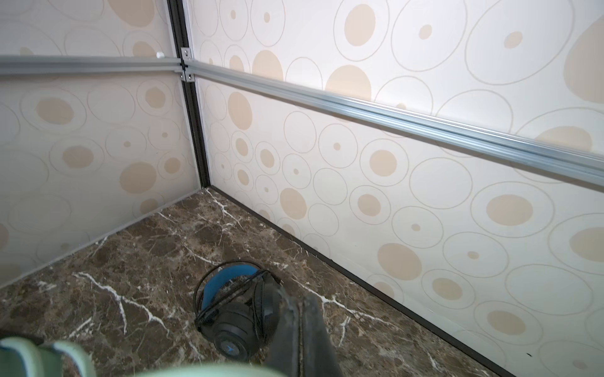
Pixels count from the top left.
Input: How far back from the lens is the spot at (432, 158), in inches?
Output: It's roughly 15.9 inches from the lens.
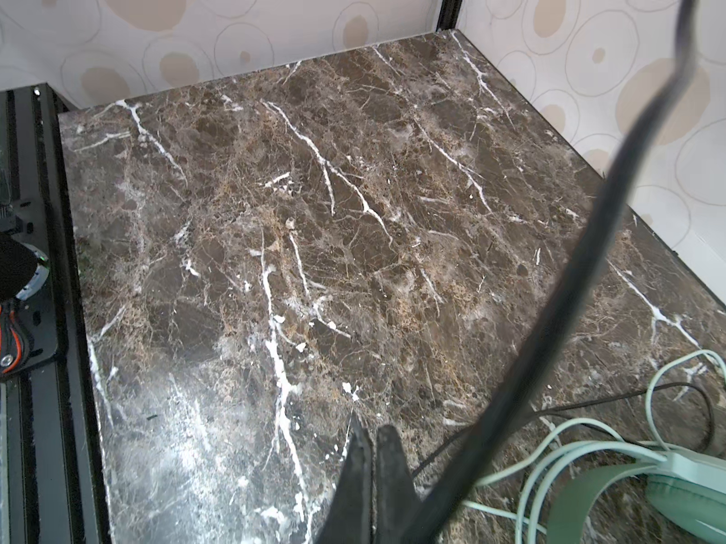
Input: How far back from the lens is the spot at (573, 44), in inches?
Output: It's roughly 18.6 inches from the lens.
